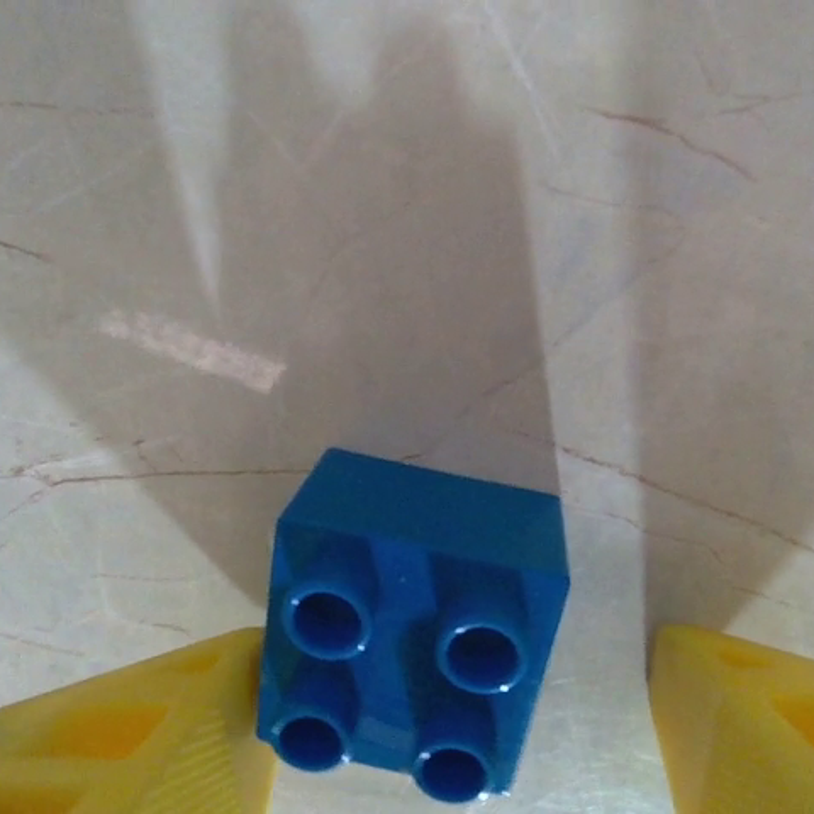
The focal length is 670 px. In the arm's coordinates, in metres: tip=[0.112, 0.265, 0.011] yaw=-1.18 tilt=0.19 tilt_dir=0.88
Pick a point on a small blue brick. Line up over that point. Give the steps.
Small blue brick: at (419, 580)
Going straight down, the gripper lands at: (465, 660)
Gap right in the picture ≈ -0.003 m
Gap up in the picture ≈ 0.025 m
Picture right, in the arm's axes = (cos(yaw), sin(yaw)) = (cos(-1.18), sin(-1.18)) = (0.381, -0.925)
Picture up, in the arm's axes = (-sin(yaw), cos(yaw)) = (0.925, 0.381)
Move = gap right × picture right + gap up × picture up = -0.003 × (0.381, -0.925) + 0.025 × (0.925, 0.381) = (0.022, 0.012) m
Target = tip + move = (0.112, 0.265) + (0.022, 0.012) = (0.134, 0.277) m
Distance to move = √(0.022² + 0.012²) = 0.025 m
Lined up before the move (within 0.02 m)? 0.025 ≥ 0.02, so no
